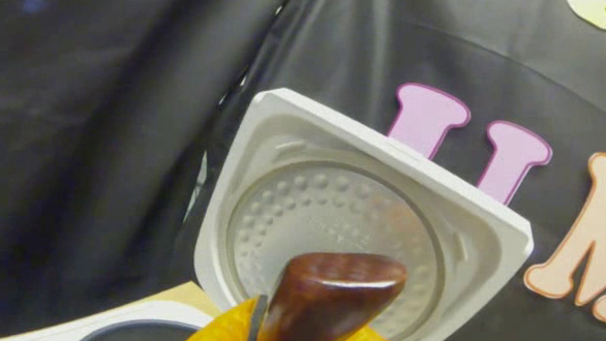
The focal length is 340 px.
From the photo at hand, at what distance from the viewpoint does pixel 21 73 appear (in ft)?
1.35

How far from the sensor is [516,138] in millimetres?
487

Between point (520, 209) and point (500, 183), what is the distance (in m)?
0.07

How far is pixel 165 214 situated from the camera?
62.3 cm

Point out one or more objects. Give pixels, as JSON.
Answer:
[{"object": "lid", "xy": [341, 219]}]

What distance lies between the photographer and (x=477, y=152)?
52.1 cm

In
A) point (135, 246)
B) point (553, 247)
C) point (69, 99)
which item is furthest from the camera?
point (135, 246)

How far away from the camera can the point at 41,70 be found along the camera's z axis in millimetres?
437

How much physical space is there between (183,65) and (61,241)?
1.639ft

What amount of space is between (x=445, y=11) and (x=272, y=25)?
1.140 feet

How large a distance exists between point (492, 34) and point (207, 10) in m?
0.53

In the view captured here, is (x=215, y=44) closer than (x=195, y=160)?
Yes

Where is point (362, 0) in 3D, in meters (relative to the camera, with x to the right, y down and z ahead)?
(0.128, -0.401, 0.593)

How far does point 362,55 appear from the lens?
0.60 metres

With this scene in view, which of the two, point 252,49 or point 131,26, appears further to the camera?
point 252,49

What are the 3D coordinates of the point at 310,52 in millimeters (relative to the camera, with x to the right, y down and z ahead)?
(17, -262, 604)

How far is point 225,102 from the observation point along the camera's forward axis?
1.959ft

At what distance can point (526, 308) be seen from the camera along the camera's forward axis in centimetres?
44.1
